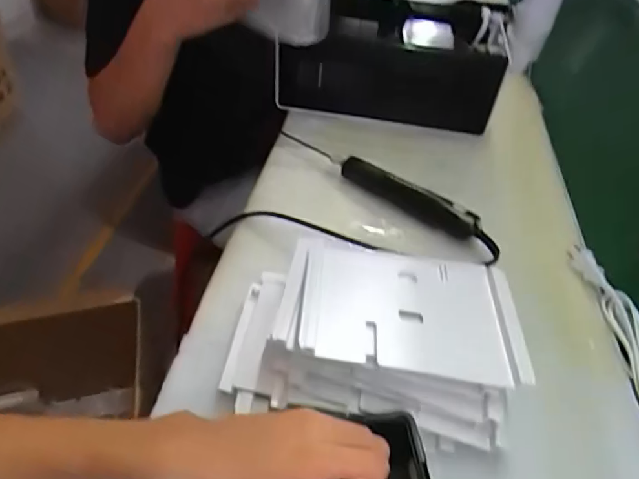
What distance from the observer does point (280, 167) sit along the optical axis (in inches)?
27.41

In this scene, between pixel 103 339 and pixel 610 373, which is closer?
pixel 610 373

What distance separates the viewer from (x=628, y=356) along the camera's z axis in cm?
53.7

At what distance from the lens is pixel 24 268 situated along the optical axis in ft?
5.459

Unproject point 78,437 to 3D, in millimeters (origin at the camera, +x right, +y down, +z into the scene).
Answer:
(-167, 137, 342)

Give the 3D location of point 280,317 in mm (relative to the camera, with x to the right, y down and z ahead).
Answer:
(-38, 77, 484)

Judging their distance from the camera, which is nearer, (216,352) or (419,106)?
(216,352)

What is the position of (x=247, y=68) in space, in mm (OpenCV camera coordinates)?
(-117, -280, 790)

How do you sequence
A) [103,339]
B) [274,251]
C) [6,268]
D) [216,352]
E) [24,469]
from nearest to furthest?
[24,469], [216,352], [274,251], [103,339], [6,268]

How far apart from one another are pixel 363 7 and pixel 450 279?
0.543 metres

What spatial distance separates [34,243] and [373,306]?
161.6 cm

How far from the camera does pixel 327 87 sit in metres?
0.729

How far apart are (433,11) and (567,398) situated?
0.601 metres

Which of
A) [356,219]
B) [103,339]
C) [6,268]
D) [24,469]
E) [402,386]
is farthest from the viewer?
[6,268]

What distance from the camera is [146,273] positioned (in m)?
1.543

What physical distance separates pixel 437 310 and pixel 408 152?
0.367m

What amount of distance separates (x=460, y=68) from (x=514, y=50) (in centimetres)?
33.2

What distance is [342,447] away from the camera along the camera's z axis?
0.317 m

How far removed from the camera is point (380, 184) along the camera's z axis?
2.150ft

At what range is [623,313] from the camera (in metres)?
0.556

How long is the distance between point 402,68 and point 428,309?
0.356m

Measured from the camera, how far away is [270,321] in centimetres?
48.3

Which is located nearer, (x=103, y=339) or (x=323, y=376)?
(x=323, y=376)
